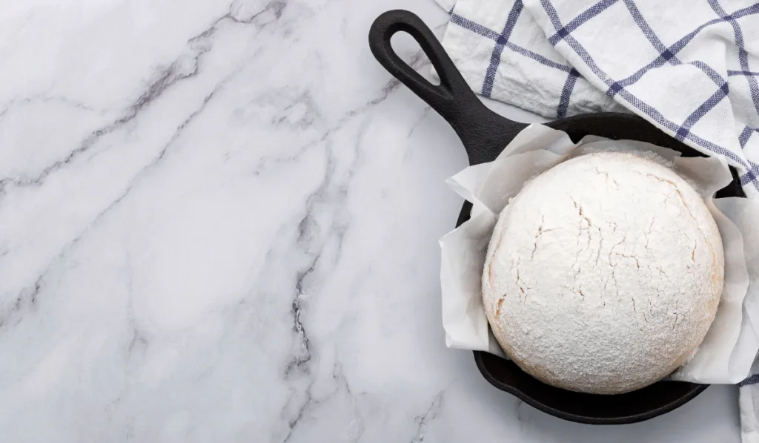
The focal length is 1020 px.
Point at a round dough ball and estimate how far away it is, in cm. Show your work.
Location: (603, 274)
Opposite edges: (514, 360), (690, 187)
Apparent span = sqrt((690 - 514)^2 + (360 - 187)^2) = 247 px
Real span: about 18.4 cm
Depth = focal length * real span / apparent span = 1020 * 18.4 / 247 = 76.0 cm
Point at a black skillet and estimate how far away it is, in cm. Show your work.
Location: (487, 148)
Opposite edges: (405, 10), (636, 421)
Apparent span = sqrt((636 - 405)^2 + (421 - 10)^2) = 471 px
Real span: about 38.0 cm
Depth = focal length * real span / apparent span = 1020 * 38.0 / 471 = 82.3 cm
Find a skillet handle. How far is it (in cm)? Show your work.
Location: (446, 93)
Opposite edges: (378, 18), (501, 150)
Apparent span = sqrt((501 - 378)^2 + (150 - 18)^2) = 180 px
Real span: about 14.9 cm
Depth = focal length * real span / apparent span = 1020 * 14.9 / 180 = 84.4 cm
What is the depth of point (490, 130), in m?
0.834
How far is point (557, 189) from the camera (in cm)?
77.7
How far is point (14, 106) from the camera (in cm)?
91.1
